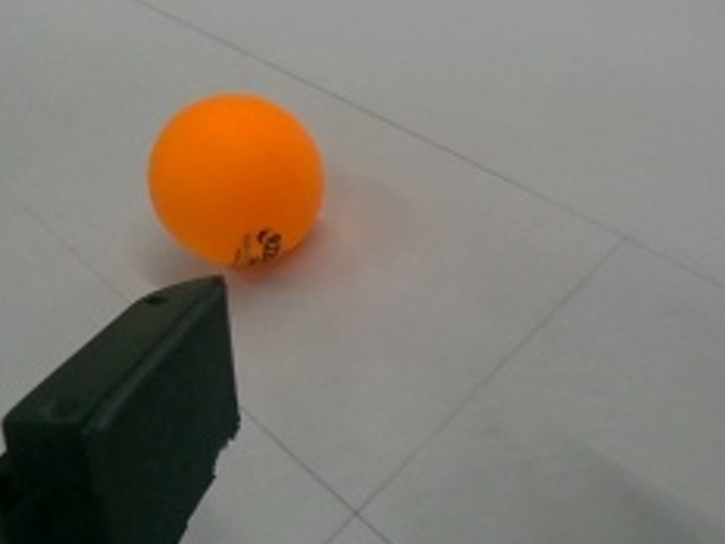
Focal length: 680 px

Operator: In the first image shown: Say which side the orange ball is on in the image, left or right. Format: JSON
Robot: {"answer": "left"}
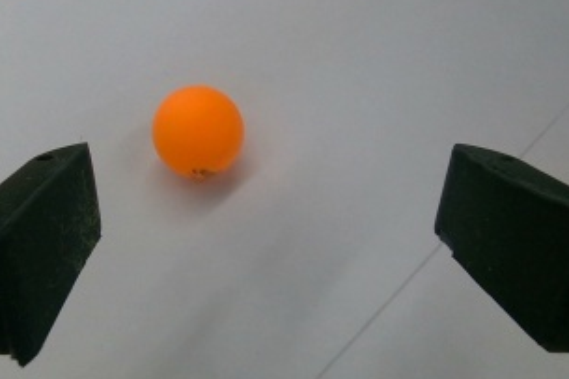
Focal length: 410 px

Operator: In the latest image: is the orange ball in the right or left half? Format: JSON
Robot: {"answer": "left"}
